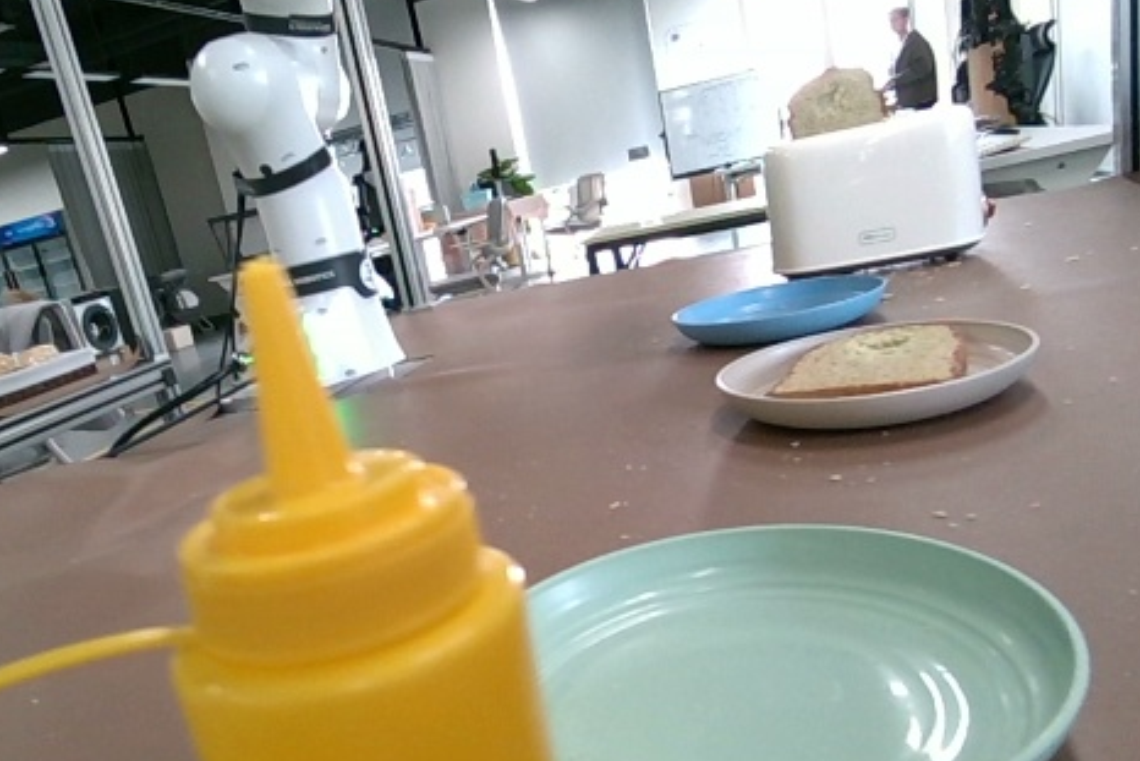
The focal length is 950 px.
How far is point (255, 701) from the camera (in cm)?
10.6
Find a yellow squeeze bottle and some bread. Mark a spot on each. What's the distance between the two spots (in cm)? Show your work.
Yellow squeeze bottle: at (358, 686), depth ≈ 10.4 cm
Bread: at (896, 356), depth ≈ 62.4 cm
Offset in the image plane ≈ 31.8 cm
Depth offset = 62.4 - 10.4 = 52.0 cm
Distance = √(offset in the image plane² + depth offset²) = √(31.8² + 52.0²) = 61.0 cm
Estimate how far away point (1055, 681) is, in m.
0.27
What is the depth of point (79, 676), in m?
0.47
